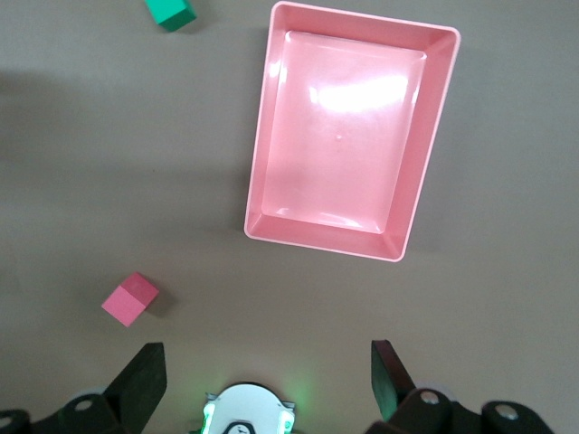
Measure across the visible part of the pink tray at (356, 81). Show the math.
Physical span ~ 24.4 cm
Edges: (258, 118), (431, 146)
Span in pixels = sqrt((431 - 258)**2 + (146 - 118)**2) = 175 px
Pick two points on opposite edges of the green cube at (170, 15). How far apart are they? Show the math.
Physical span ~ 6.2 cm
Edges: (152, 15), (195, 15)
Span in pixels = 195 - 152 = 43 px
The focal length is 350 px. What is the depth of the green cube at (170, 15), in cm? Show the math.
Distance = focal length * physical span / span in pixels = 350 * 6.2 / 43 = 50.5 cm
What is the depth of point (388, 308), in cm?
65.9
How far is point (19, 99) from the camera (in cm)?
59.0
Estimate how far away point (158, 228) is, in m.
0.642
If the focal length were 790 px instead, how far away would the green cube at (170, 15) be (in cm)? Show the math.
Distance = focal length * physical span / span in pixels = 790 * 6.2 / 43 = 113.9 cm
